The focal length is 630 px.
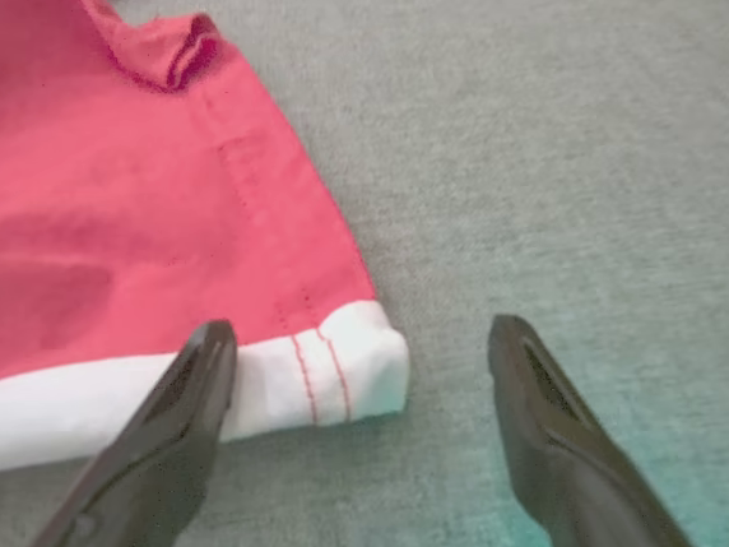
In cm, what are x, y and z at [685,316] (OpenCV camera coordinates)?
(6.2, 0.8, 12.3)

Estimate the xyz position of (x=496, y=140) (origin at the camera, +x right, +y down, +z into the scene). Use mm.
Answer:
(33, -33, 157)

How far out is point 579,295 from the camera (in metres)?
0.127

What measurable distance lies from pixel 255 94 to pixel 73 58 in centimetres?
5.4

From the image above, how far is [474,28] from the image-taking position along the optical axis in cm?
19.0

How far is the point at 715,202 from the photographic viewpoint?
14.1 cm

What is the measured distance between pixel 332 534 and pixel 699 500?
60mm

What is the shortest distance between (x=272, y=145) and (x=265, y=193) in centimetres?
1.5

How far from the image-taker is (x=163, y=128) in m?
0.153

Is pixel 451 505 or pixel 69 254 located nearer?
pixel 451 505

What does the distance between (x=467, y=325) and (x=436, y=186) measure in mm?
39

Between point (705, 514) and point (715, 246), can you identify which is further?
point (715, 246)

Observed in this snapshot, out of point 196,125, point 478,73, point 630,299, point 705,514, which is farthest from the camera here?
point 478,73

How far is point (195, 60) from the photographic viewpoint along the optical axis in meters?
0.168

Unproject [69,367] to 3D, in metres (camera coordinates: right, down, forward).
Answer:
(-0.052, 0.017, 0.109)

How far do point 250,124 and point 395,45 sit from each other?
0.060 meters

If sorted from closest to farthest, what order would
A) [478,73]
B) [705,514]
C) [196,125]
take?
[705,514]
[196,125]
[478,73]

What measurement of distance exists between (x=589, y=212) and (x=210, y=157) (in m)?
0.086

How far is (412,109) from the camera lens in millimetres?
167

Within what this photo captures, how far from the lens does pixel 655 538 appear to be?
66 mm

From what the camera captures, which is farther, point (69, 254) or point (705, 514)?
point (69, 254)

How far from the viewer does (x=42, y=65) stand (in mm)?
165

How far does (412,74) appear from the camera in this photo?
0.581 feet
